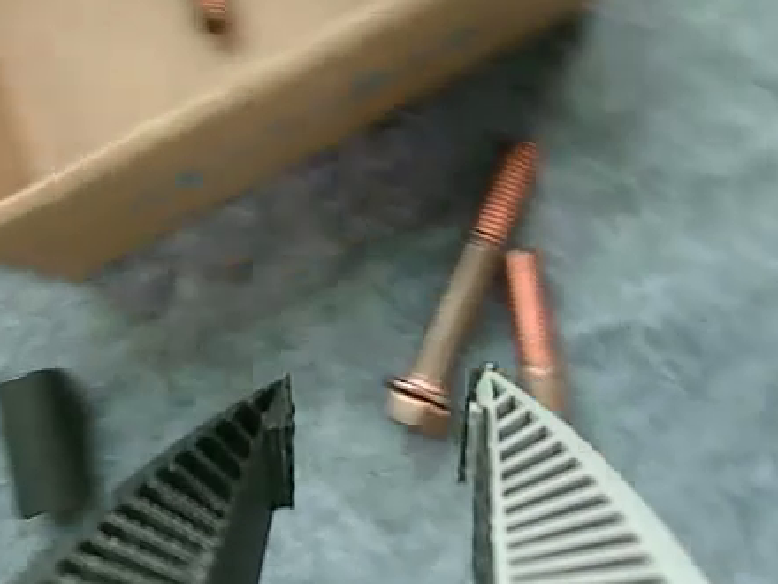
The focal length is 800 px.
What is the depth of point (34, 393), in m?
0.20
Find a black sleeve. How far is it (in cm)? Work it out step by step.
Pixel: (45, 438)
Edge pixels: (5, 454), (91, 438)
Size in pixels = sqrt((91 - 5)^2 + (454 - 438)^2) = 87 px
Real size: about 2.1 cm
Depth = focal length * real size / size in pixels = 800 * 2.1 / 87 = 19.3 cm
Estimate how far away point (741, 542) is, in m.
0.18
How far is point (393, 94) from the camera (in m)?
0.19
